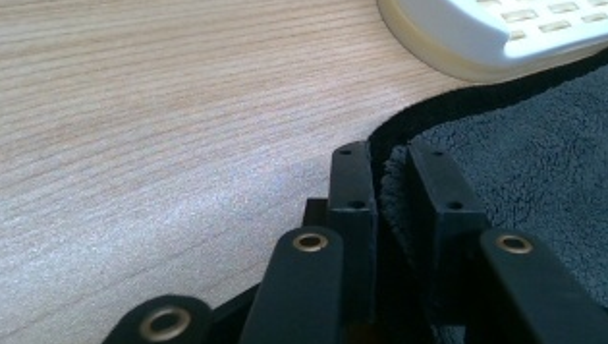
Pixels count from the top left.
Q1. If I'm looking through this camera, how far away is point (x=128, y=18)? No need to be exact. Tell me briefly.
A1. Around 124 mm.

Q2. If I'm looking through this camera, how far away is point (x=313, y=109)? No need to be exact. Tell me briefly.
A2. Around 125 mm.

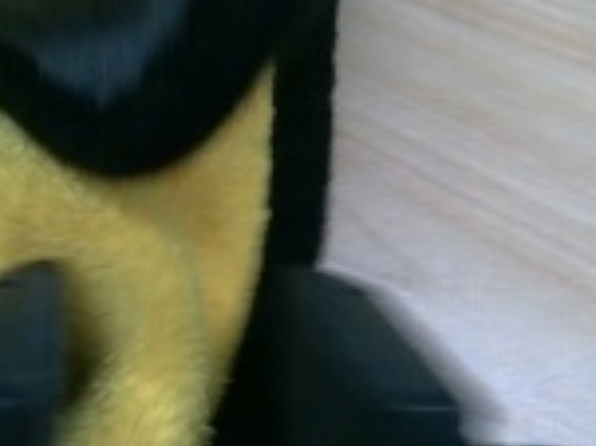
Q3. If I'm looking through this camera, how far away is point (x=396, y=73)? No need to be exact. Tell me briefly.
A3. Around 147 mm.

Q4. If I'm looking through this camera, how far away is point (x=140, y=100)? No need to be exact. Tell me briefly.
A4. Around 95 mm.

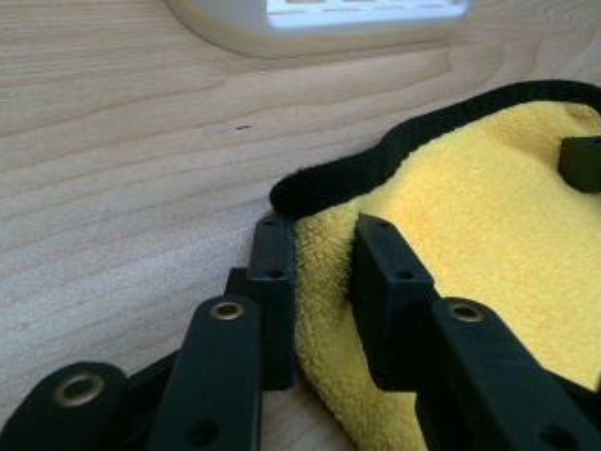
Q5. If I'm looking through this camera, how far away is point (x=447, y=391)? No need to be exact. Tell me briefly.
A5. Around 65 mm.

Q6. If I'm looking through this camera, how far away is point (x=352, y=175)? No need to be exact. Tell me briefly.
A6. Around 105 mm.

